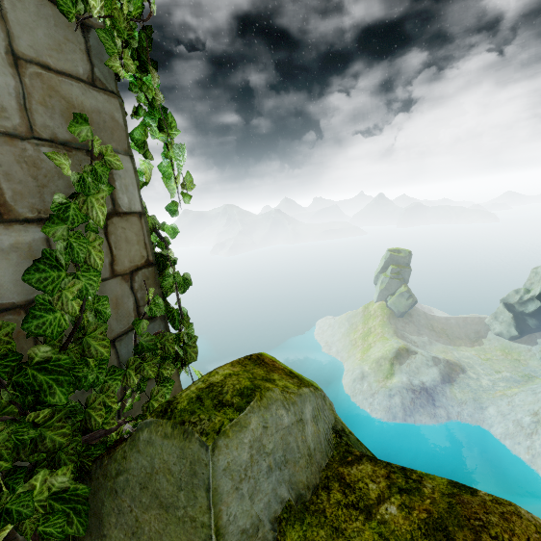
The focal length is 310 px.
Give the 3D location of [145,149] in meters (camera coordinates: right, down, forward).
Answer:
(-0.83, -0.81, 2.08)

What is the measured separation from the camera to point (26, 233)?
1403 millimetres

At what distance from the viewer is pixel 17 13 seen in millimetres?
1411

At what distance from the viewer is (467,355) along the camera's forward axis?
2759 inches

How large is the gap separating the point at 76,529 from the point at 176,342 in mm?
1044

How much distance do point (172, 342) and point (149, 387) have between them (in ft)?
1.11

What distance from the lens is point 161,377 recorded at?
211 centimetres

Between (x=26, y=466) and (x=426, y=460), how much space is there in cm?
6359

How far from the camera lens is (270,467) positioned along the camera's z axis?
1.24m

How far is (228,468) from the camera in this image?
44.1 inches

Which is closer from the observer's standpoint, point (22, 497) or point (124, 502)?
point (22, 497)

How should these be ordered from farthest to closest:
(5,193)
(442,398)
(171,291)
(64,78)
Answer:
(442,398) → (171,291) → (64,78) → (5,193)

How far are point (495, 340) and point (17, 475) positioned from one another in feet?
299

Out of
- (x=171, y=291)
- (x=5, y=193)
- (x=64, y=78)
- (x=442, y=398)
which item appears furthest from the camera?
(x=442, y=398)

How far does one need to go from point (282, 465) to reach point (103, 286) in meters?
1.32

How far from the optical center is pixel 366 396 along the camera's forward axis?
2460 inches

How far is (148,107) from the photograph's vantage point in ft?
6.59

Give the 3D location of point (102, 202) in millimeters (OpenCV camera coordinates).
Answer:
(-842, -341, 1566)

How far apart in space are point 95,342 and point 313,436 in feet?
3.77

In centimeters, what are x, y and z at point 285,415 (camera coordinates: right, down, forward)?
(7, 64, 137)

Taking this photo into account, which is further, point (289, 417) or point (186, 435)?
point (289, 417)

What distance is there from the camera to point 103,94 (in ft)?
5.99

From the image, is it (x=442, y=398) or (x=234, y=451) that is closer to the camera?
(x=234, y=451)
